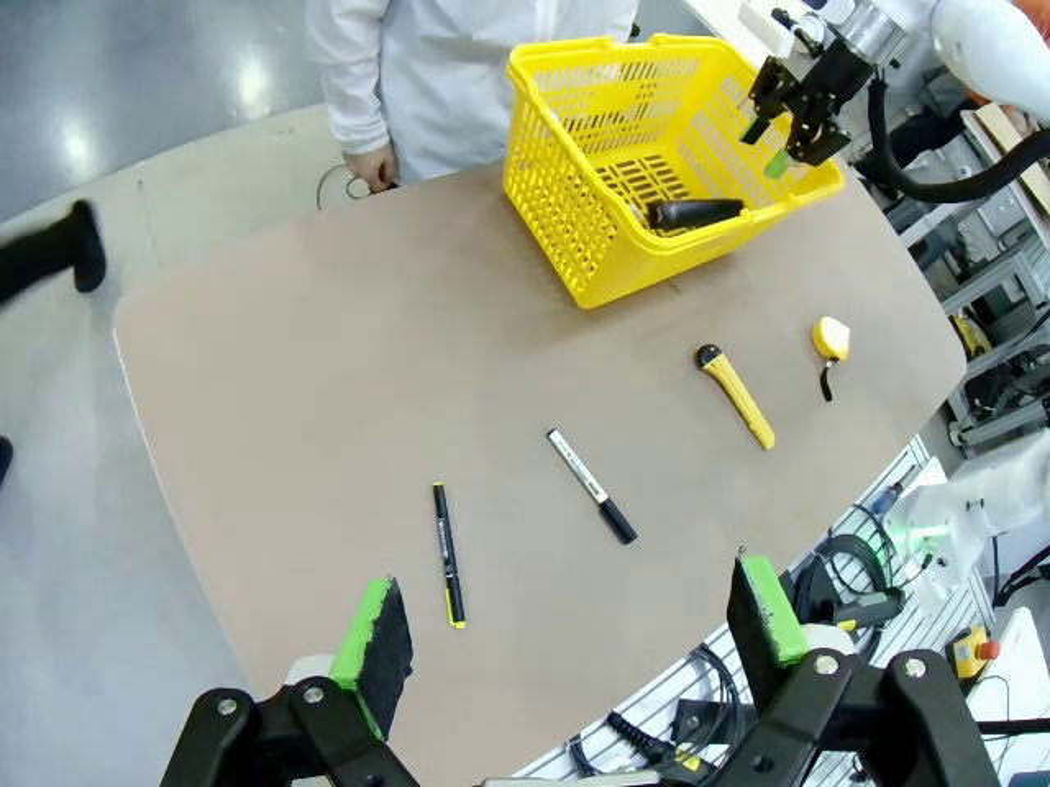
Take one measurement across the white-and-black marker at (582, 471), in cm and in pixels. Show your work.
Actual size ≈ 13.6 cm
Endpoints: (552, 429), (631, 541)
Apparent size = √((631 − 552)² + (541 − 429)²) = 137 px
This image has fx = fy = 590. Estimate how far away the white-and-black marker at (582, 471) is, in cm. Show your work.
Depth = focal length × actual size / apparent size = 590 × 13.6 / 137 = 58.6 cm
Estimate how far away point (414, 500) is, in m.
0.534
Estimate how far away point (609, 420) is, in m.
0.618
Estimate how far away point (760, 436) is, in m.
0.662
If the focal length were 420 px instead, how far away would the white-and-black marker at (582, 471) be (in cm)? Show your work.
Depth = focal length × actual size / apparent size = 420 × 13.6 / 137 = 41.7 cm
